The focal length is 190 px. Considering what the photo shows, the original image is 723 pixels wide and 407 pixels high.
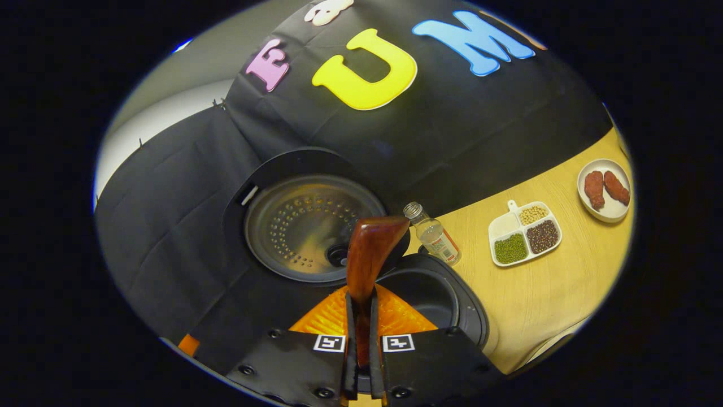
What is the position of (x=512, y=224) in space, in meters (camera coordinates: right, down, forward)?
(0.346, 0.047, 0.315)

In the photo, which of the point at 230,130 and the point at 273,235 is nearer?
the point at 273,235

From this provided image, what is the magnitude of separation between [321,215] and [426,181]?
460 millimetres

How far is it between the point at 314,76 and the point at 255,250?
0.69m

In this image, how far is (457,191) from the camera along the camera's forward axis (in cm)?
56.0

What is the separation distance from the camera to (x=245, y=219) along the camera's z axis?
0.649ft

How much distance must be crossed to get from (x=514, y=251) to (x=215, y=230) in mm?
1018

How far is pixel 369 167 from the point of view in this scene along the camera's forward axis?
25.05 inches

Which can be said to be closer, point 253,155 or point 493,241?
point 493,241

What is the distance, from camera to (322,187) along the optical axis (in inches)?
8.13

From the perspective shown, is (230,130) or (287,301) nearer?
(287,301)

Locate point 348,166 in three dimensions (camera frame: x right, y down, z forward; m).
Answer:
(-0.017, -0.050, 0.194)

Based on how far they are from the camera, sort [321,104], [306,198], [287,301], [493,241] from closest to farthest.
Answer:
[306,198]
[493,241]
[321,104]
[287,301]

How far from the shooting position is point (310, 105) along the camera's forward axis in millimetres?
584

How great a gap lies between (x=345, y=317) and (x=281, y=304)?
75.6cm

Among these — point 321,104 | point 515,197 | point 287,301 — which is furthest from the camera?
point 287,301

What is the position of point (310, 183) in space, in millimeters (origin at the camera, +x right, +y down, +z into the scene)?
(-61, -29, 199)

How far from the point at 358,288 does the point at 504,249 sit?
0.35 meters

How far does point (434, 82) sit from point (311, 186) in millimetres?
512

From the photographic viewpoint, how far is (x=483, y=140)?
0.43 meters

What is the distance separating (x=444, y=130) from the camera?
1.536 ft

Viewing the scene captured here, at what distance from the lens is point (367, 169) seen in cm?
64.4

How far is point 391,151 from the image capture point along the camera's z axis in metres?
0.57
